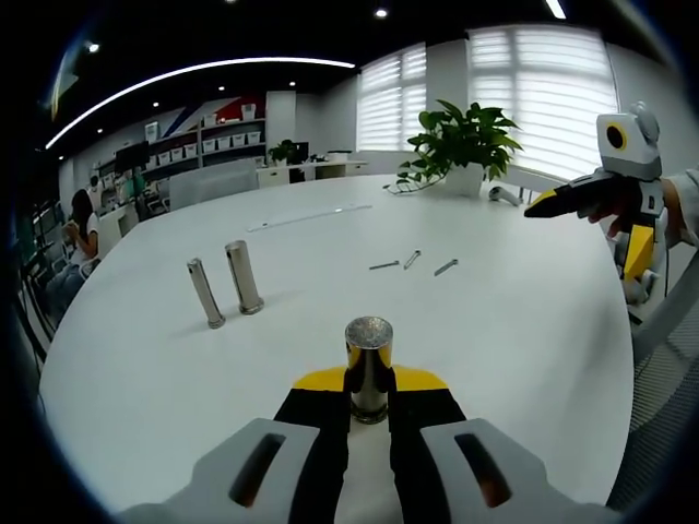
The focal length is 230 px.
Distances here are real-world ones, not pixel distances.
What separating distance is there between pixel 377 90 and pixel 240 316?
4121 millimetres

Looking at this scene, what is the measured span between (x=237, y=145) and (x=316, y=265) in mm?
4954

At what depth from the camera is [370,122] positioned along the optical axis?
339.6 centimetres

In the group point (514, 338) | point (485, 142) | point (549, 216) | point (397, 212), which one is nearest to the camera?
point (514, 338)

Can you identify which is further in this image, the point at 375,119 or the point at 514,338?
the point at 375,119

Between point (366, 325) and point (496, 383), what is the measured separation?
0.355 feet

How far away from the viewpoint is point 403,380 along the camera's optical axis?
9.0 cm

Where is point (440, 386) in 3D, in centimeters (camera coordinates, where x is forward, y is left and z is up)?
(8.1, -3.1, -4.9)

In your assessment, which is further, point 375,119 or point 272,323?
point 375,119

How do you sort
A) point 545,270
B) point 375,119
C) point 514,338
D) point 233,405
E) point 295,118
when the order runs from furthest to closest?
point 295,118, point 375,119, point 545,270, point 514,338, point 233,405

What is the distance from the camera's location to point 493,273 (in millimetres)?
257

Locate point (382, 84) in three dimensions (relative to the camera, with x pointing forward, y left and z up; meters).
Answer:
(2.888, -0.290, 2.958)

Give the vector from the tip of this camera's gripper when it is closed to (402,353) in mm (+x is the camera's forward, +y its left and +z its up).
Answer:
(40, -23, -4)

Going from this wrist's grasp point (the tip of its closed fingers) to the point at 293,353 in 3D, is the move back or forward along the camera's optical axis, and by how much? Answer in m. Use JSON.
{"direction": "forward", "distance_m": 0.037}

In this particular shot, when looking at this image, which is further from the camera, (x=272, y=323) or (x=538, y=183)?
(x=538, y=183)

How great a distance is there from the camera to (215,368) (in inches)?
5.11

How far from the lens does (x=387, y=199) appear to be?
0.626 metres

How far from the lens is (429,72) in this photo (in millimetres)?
2115

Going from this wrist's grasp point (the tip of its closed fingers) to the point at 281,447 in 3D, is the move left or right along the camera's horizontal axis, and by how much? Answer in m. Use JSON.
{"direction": "left", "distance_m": 0.027}

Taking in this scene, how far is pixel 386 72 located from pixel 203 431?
4.196 m

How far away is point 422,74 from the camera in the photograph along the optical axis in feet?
7.445

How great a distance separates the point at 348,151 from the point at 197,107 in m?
3.838

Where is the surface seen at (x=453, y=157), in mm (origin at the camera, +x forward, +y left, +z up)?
(641, -284, 347)

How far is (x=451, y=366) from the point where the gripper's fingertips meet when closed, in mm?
63

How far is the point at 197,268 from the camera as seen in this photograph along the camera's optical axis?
14.5cm

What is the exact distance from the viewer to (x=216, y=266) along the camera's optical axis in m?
0.268

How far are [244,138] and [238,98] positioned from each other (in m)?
1.140
